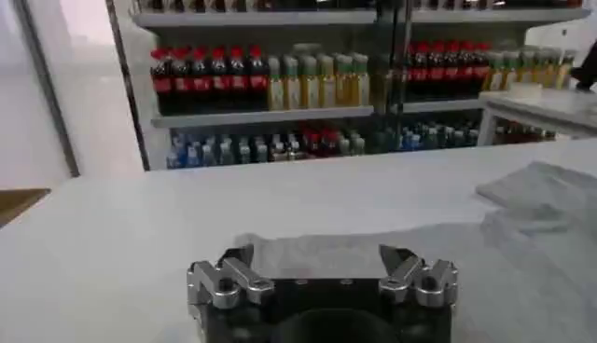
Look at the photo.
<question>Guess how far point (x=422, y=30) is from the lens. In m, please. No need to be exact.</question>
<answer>The depth is 1.5 m.</answer>
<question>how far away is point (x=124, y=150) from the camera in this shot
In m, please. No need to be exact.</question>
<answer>Close to 1.8 m.</answer>
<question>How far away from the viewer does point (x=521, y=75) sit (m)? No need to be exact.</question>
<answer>Estimated at 1.4 m.</answer>
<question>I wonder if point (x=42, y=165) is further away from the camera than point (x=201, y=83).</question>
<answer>yes</answer>
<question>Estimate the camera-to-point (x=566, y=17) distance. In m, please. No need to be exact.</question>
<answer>Close to 1.3 m.</answer>
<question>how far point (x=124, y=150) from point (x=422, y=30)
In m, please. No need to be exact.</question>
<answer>It's about 1.8 m.</answer>
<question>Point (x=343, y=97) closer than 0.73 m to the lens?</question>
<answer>no</answer>
